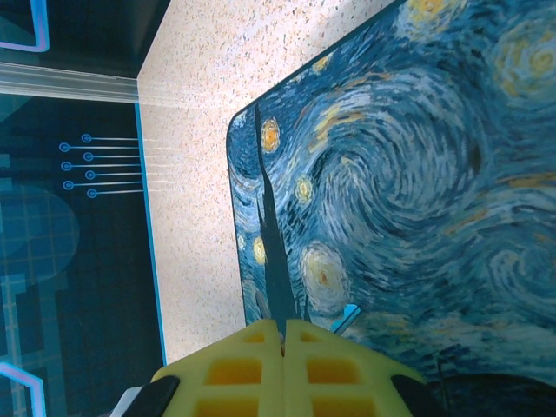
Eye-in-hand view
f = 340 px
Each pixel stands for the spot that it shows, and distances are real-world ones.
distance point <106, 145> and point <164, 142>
24.1 cm
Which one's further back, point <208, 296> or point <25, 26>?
point <25, 26>
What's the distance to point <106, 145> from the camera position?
68.7 cm
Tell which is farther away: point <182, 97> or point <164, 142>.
point <164, 142>
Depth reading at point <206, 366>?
6.8 cm
